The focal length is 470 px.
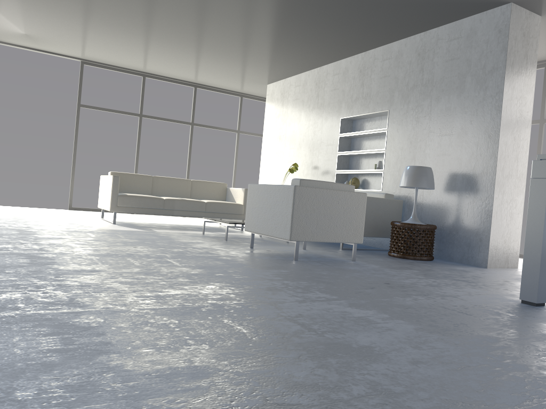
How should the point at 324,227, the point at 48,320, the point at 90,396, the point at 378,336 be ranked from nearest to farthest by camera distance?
the point at 90,396 < the point at 48,320 < the point at 378,336 < the point at 324,227

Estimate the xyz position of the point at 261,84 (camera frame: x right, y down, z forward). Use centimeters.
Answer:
(-21, -214, 846)

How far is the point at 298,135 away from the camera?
292 inches

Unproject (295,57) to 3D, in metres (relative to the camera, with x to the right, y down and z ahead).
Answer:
(0.31, -2.08, 6.67)

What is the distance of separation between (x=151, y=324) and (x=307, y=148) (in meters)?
5.76

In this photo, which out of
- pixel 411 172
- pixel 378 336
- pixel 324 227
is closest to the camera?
pixel 378 336

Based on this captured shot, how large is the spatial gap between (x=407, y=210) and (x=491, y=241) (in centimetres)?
109

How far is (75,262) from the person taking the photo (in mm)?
2741

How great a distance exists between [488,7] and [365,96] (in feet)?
6.07

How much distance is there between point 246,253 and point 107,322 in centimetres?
234

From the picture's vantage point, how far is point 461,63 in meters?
4.86

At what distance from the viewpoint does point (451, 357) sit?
5.10 feet

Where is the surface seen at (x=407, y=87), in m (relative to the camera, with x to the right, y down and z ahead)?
(1.56, -1.36, 5.48)

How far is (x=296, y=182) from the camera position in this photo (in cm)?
382

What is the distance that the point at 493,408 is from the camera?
1164mm

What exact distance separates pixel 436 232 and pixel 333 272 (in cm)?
215

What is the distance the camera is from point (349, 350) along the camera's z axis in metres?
1.53

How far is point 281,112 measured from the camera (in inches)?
312

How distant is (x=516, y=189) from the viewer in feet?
15.1

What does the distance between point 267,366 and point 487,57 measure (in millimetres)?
4324

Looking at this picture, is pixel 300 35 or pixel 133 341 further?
pixel 300 35

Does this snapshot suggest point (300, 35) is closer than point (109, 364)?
No

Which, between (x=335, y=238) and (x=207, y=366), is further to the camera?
(x=335, y=238)
